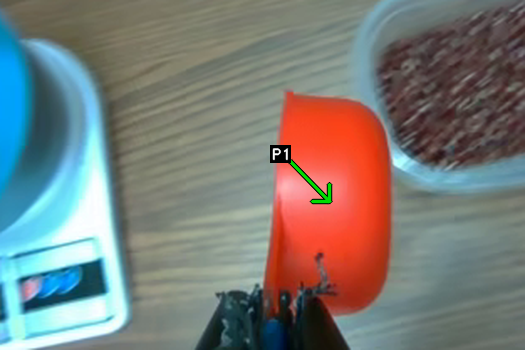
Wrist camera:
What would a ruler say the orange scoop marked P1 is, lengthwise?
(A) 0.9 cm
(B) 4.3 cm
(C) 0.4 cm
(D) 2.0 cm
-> B
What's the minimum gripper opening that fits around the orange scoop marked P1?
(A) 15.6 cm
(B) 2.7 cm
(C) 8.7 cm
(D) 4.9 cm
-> B
